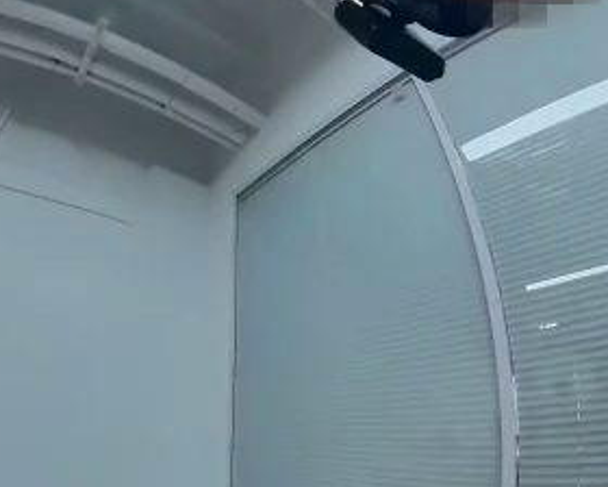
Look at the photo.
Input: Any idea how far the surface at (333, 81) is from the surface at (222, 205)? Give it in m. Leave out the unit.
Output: 0.876
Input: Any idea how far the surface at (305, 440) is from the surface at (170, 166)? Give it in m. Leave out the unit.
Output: 1.953
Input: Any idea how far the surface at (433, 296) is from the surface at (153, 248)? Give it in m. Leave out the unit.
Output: 1.484
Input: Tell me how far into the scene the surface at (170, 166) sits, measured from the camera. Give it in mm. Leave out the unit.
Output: 2213
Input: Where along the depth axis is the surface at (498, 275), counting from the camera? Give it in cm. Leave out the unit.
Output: 84.8
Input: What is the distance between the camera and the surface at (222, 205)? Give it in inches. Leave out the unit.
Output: 76.1
